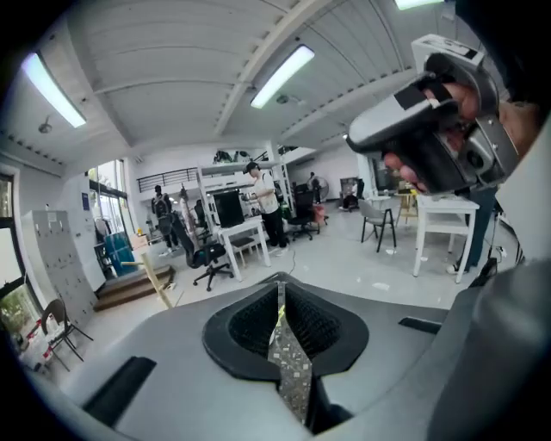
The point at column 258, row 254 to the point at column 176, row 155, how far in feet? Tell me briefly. Somewhere around 25.2 feet.
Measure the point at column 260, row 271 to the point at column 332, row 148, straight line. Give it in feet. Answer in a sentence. The distance is about 19.1 feet.
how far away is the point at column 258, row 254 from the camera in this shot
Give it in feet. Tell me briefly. Depth: 7.5 feet.
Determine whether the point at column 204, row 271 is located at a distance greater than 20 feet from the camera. No
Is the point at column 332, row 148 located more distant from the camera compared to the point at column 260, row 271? Yes
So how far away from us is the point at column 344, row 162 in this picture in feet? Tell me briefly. 16.7 feet or so.
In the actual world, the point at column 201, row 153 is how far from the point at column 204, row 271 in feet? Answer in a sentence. The distance is about 23.9 feet.
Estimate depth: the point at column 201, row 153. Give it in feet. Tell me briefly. Somewhere near 21.4 feet.
